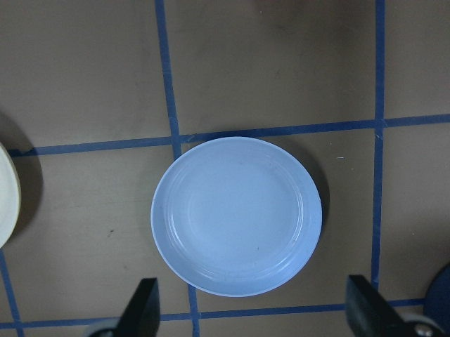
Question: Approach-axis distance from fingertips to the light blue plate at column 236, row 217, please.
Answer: Something like 9.6 in.

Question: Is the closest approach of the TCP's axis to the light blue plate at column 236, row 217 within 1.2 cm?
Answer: nope

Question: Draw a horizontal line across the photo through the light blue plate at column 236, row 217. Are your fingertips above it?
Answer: Nope.

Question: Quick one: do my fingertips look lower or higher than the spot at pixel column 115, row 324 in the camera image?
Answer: The fingertips are higher in the camera image.

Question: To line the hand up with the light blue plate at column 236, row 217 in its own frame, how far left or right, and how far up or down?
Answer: You'd move 0.1 in to the left and 1.1 in down.

